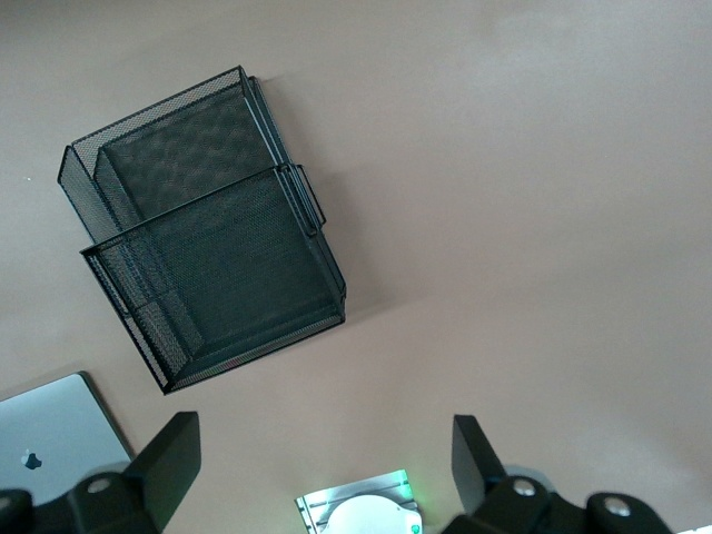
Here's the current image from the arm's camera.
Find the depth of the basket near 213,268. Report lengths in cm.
Somewhere near 64.3 centimeters.
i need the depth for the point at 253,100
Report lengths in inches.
20.4 inches, roughly.
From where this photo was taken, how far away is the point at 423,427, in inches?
Around 28.2 inches.
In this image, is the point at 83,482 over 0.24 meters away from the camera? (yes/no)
no
